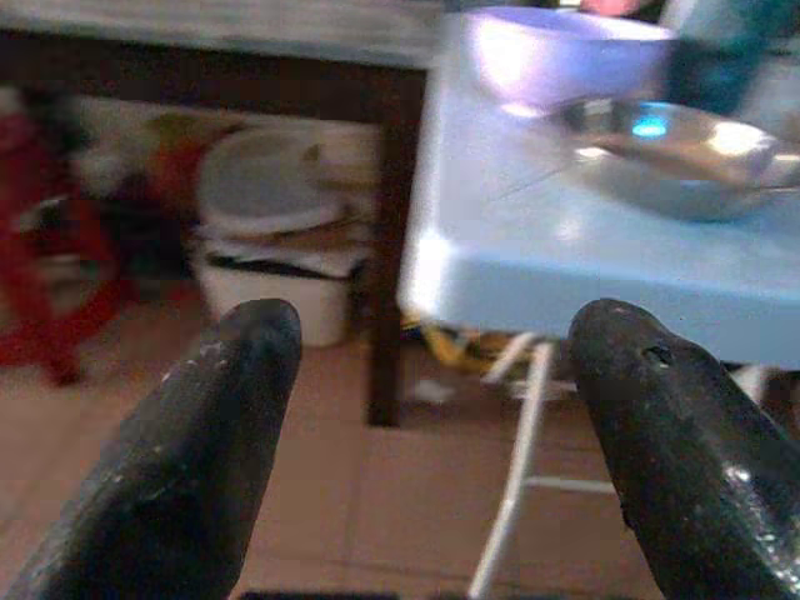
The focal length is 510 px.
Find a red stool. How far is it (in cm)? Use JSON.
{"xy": [45, 338], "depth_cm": 91.9}
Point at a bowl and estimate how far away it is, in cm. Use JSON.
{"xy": [538, 56], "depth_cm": 32.8}
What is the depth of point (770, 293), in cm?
20.5
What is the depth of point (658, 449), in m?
0.068
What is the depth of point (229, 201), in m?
1.021
